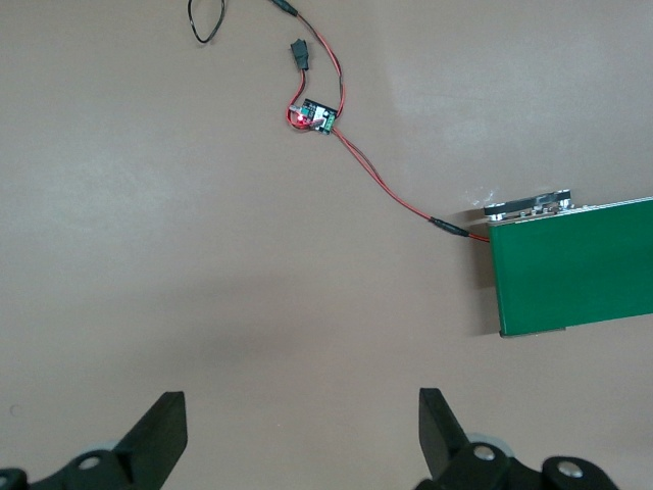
Could you tell me how far apart the spot at pixel (351,298) and the spot at pixel (66,79) really are, in inches? ~20.5 inches
Please report the distance between the lens and the spot at pixel (66,79). Answer in inches. ~22.2 inches
What's the range from the camera to the spot at pixel (425,26), in inches? ~21.0 inches
depth of the spot at pixel (531,389)
Answer in inches. ~23.8 inches
Measure the spot at pixel (425,26) to the spot at pixel (531,389), straight line. Answer in inches. ~21.8 inches
Are the camera and the spot at pixel (363,397) separated by more than 32 inches? no
Tell me if the spot at pixel (351,298) is beyond 50 inches from the camera. no
What is the direct line distance between the spot at pixel (363,397) and the spot at pixel (285,360), in inches? ~5.4 inches
